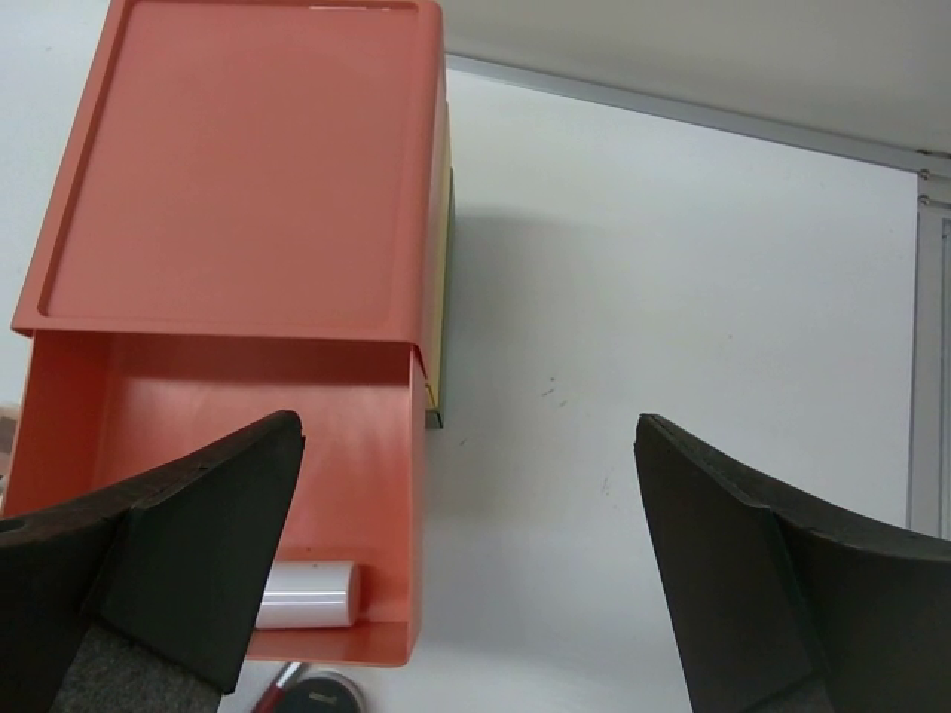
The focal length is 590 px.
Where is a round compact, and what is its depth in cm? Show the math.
Location: (329, 691)
Edge pixels: (286, 692), (358, 692)
Apparent size = 358 - 286 = 72 px
Actual size ≈ 4.8 cm
Depth = focal length * actual size / apparent size = 590 * 4.8 / 72 = 39.3 cm
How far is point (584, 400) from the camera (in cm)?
47.9
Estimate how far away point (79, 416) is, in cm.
29.9
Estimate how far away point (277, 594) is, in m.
0.273
